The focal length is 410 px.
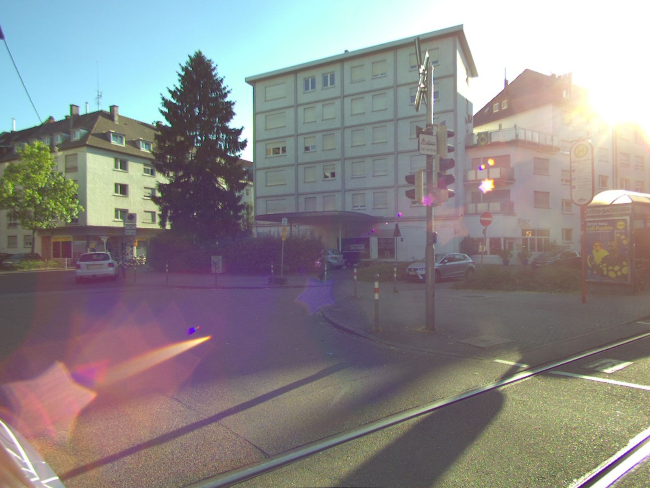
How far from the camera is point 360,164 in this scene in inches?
1471

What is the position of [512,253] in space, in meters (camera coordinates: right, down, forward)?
(16.18, 0.82, 34.34)

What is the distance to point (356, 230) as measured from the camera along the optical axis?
3752 cm

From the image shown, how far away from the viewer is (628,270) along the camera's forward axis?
10966 millimetres

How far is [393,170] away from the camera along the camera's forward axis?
117 feet

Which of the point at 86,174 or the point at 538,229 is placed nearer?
the point at 538,229

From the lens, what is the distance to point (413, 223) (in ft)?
114

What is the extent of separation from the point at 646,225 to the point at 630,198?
10.0 ft

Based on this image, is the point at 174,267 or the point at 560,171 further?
the point at 560,171

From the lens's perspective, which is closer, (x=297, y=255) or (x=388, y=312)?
(x=388, y=312)

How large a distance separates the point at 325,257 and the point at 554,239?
2414 centimetres

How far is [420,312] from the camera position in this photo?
930 centimetres

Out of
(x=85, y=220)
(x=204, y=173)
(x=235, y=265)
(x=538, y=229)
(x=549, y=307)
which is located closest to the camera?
(x=549, y=307)

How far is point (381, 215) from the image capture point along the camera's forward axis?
36400 millimetres

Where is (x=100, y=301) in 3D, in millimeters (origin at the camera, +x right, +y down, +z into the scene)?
(-9013, 2229, 16651)

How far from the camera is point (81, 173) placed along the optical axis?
1713 inches

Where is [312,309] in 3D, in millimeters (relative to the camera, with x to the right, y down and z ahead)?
(-324, 1695, 10869)

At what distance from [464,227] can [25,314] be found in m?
31.2

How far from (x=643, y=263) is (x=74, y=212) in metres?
44.5

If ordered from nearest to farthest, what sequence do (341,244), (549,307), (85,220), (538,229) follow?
(549,307) < (341,244) < (538,229) < (85,220)

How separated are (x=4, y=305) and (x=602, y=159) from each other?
163ft

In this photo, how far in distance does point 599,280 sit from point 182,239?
22077 mm

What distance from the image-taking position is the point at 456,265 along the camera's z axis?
2040 centimetres
